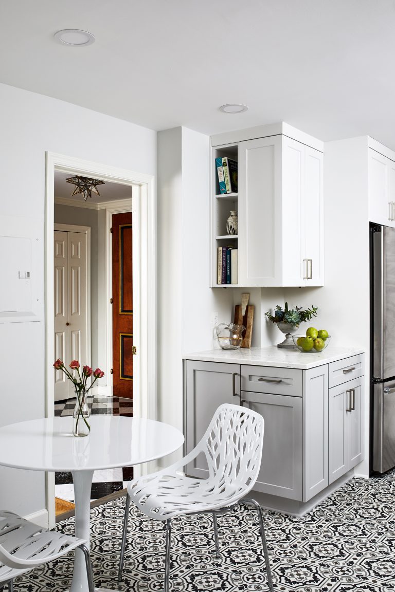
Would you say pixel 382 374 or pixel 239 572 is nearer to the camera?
pixel 239 572

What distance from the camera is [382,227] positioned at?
3.92 metres

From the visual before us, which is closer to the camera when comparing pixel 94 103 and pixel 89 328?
pixel 94 103

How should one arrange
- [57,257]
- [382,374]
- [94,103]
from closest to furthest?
1. [94,103]
2. [382,374]
3. [57,257]

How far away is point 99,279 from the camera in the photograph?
22.5ft

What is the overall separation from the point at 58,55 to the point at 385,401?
321cm

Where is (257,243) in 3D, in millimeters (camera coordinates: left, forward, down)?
(-422, 3762, -371)

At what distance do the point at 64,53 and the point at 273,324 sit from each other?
2.58 metres

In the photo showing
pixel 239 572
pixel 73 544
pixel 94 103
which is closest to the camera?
pixel 73 544

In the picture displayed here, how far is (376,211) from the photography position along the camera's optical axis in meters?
4.09

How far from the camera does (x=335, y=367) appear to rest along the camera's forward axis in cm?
357

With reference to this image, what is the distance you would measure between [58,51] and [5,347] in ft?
5.03

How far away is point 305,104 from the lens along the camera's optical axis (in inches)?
127

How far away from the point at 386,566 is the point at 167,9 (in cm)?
276

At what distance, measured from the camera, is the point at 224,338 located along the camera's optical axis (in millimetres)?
3953

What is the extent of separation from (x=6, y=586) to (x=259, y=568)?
1205 millimetres

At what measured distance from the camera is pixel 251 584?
250cm

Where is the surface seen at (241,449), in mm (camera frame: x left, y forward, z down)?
(-215, 2615, 754)

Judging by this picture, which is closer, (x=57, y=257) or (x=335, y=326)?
(x=335, y=326)

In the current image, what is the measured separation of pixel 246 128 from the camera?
3740mm

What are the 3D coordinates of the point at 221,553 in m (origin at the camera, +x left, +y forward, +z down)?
(-0.13, 2.80, 1.35)

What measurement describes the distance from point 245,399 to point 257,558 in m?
1.00

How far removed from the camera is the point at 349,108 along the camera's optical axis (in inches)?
130
